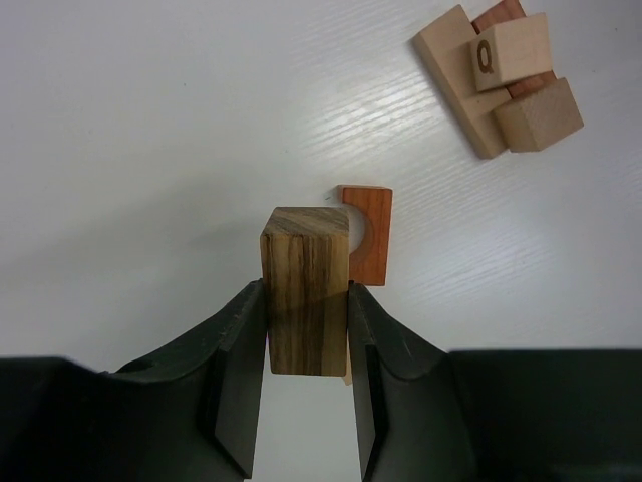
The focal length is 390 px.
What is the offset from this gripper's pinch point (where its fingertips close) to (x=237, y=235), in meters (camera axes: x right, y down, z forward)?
(-0.051, -0.022, 0.108)

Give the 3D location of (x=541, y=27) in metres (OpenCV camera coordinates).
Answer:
(0.114, -0.113, 0.206)

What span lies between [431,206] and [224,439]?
0.215m

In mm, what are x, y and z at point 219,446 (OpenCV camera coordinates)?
(-21, 41, 78)

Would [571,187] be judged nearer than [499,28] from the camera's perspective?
No

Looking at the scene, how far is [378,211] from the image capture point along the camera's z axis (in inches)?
9.22

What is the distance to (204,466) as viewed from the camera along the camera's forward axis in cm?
7.4

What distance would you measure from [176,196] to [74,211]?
6.4 cm

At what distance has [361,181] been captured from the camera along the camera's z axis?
0.258 meters

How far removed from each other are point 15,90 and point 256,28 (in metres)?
0.147

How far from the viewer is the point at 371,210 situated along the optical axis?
234 mm

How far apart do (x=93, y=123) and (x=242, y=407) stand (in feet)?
0.706

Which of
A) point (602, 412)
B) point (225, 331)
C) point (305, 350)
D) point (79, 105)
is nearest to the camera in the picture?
point (602, 412)

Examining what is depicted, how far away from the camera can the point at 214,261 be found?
0.260 meters

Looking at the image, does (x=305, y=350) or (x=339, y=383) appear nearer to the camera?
(x=305, y=350)

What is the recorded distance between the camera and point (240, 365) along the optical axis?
0.097m

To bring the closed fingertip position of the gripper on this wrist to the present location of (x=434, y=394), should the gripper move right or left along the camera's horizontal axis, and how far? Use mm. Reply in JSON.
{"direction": "right", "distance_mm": 19}

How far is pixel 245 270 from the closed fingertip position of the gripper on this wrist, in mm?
122

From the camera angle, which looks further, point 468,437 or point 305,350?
point 305,350

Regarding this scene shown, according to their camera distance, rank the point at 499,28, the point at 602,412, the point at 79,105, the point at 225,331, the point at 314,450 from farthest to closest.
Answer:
the point at 314,450, the point at 79,105, the point at 499,28, the point at 225,331, the point at 602,412

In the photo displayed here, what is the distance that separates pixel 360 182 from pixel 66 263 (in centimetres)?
19.8

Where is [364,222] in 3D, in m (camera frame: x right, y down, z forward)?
(0.026, -0.013, 0.262)

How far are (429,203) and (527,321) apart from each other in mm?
117

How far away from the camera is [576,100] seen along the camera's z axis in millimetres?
258

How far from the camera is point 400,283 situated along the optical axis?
0.273m

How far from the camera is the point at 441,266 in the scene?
27.3 centimetres

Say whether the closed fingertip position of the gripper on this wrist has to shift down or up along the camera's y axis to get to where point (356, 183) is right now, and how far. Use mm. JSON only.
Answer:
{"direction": "up", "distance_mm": 57}
